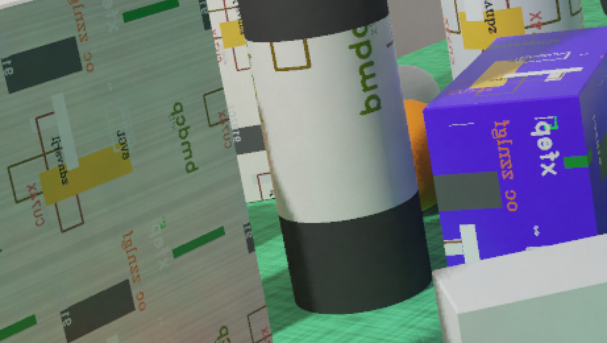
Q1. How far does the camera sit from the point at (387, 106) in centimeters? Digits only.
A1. 56.7

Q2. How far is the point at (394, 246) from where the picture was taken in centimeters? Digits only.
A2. 57.6

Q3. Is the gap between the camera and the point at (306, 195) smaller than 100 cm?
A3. yes

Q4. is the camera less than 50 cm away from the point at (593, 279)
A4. yes

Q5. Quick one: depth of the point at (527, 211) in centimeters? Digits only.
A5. 56.9

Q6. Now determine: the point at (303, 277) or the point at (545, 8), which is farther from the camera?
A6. point at (545, 8)

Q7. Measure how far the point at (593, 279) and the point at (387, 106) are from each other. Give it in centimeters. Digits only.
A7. 18.6

